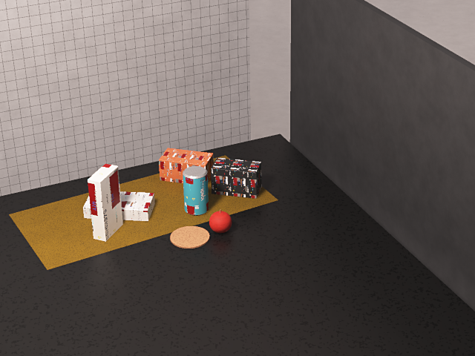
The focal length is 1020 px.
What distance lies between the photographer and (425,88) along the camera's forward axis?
2417 millimetres

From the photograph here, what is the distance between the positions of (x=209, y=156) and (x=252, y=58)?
288.1 cm

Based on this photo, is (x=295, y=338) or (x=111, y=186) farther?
(x=111, y=186)

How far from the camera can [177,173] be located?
2893 millimetres

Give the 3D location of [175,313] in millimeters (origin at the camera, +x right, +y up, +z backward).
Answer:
(-145, -316, -2369)

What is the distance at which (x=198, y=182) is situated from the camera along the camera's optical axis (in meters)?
2.694

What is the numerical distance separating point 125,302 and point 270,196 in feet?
1.974

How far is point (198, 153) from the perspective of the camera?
9.573 ft

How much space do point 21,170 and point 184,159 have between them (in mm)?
571

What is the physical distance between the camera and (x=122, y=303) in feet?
7.892

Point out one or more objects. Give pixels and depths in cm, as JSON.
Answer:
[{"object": "box", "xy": [181, 161], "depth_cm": 287.6}]

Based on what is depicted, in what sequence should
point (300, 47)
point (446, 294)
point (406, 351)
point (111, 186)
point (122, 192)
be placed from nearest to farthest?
point (406, 351)
point (446, 294)
point (111, 186)
point (122, 192)
point (300, 47)

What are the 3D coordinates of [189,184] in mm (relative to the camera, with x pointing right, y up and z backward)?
(-127, -17, -2698)

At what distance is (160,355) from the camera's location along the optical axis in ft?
7.333

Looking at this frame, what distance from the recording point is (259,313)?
2.363 meters

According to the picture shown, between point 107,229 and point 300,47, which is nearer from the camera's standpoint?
point 107,229

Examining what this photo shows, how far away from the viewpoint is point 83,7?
2977mm

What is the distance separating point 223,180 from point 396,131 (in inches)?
20.30
